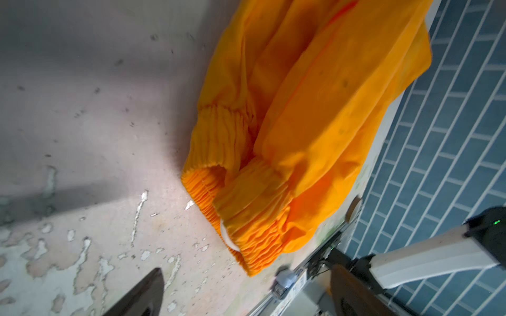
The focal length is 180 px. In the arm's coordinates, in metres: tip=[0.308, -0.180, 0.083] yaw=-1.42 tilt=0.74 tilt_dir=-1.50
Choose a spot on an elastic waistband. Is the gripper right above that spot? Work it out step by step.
Elastic waistband: pixel (246, 219)
Going straight down, the gripper lands at: (181, 203)
Error right in the picture ≈ 0.015 m
Error up in the picture ≈ 0.018 m (measured in the arm's xy plane; from this camera angle, the point appears below the landing spot)
Picture right, in the arm's axes = (cos(yaw), sin(yaw)) = (cos(-1.42), sin(-1.42)) = (0.150, -0.989)
Picture up, in the arm's axes = (-sin(yaw), cos(yaw)) = (0.989, 0.150)
Move = error right × picture right + error up × picture up = 0.015 × (0.150, -0.989) + 0.018 × (0.989, 0.150) = (0.020, -0.012) m
Goal = tip + move = (0.308, -0.180) + (0.020, -0.012) = (0.328, -0.192) m
Distance to move = √(0.020² + (-0.012)²) = 0.023 m
Lined up (within 0.02 m)? 0.023 ≥ 0.02, so no
